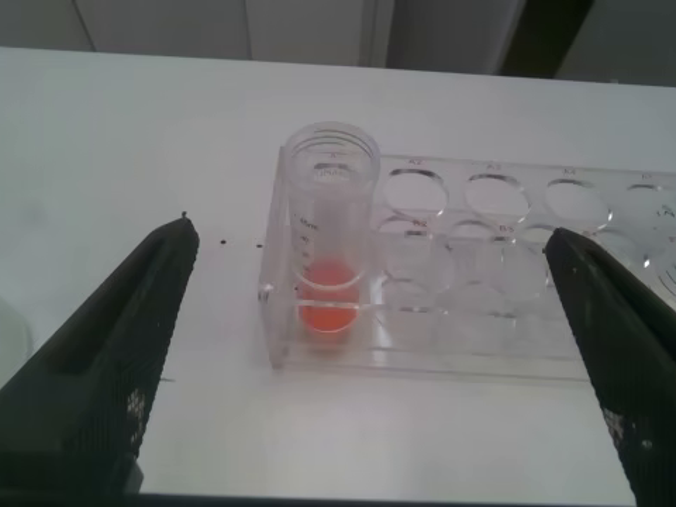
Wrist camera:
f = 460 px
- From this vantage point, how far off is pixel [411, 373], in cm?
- 22.5 centimeters
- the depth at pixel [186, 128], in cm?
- 31.0 centimeters
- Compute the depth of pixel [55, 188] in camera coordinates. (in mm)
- 275 millimeters
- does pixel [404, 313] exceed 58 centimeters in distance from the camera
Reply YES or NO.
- NO
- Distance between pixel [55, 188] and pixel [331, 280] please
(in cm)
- 19.9 centimeters
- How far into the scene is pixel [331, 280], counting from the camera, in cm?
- 18.4 centimeters
